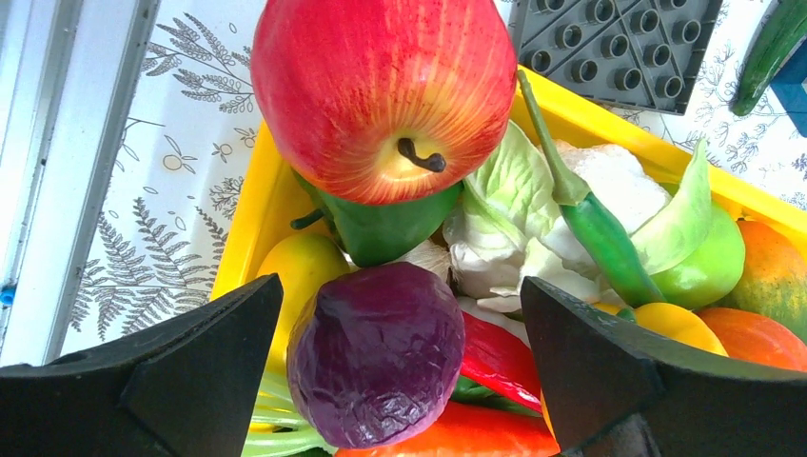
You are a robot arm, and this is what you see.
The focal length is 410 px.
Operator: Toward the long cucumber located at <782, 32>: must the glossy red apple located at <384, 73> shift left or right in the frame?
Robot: Right
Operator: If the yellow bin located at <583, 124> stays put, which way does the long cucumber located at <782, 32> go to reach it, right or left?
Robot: Left
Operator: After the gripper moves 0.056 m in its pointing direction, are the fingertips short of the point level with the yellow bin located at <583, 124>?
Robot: Yes
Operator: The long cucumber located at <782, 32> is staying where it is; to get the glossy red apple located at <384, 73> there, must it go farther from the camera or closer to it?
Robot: Farther
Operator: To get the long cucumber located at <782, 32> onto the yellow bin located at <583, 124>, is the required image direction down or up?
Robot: Down
